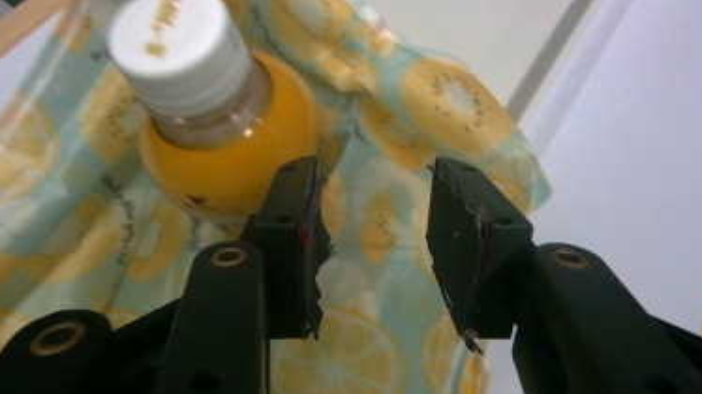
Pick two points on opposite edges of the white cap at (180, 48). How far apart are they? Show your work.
Physical span ~ 2.8 cm
Opposite edges: (128, 80), (231, 18)
Span in the image = sqrt((231 - 128)**2 + (80 - 18)**2) = 120 px
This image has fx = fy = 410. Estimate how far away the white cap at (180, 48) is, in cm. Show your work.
Distance = focal length * physical span / span in the image = 410 * 2.8 / 120 = 9.6 cm
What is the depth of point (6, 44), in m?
0.36
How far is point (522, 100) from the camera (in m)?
0.27
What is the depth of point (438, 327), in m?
0.16
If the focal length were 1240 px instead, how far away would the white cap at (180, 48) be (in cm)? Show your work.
Distance = focal length * physical span / span in the image = 1240 * 2.8 / 120 = 28.9 cm
